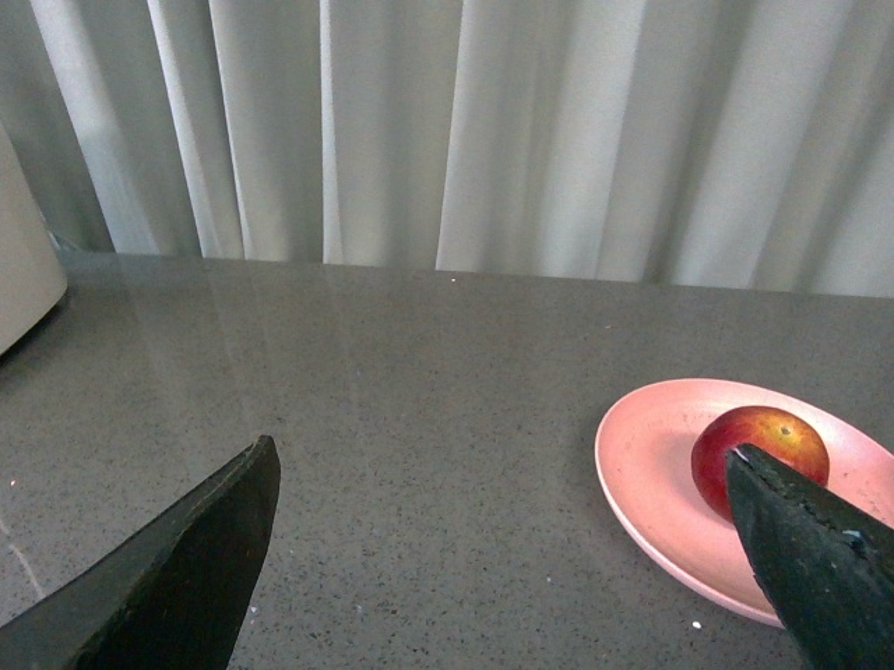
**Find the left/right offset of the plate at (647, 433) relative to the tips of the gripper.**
Probably 16 centimetres to the right.

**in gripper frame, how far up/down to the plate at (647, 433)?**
Move 22 centimetres down.

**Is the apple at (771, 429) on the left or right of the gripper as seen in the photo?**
Right for the apple at (771, 429).

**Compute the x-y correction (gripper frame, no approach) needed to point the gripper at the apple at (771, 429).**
Go 20 centimetres to the right and 16 centimetres down.

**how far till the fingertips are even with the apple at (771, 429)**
Something like 20 centimetres.

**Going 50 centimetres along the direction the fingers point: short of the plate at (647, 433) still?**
No

